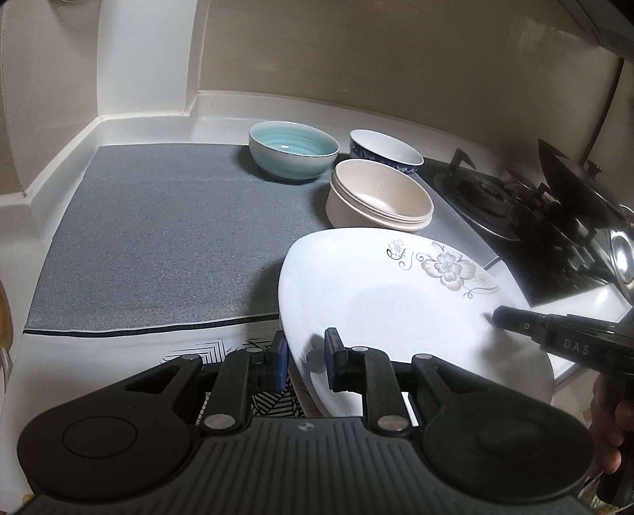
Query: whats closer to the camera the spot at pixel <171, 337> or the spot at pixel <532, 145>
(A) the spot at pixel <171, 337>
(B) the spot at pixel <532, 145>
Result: A
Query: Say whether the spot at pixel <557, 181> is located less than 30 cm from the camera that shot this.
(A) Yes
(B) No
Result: B
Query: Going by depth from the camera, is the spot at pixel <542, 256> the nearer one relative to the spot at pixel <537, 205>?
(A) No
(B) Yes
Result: B
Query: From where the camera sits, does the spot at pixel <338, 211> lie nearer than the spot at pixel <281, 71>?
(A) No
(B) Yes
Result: B
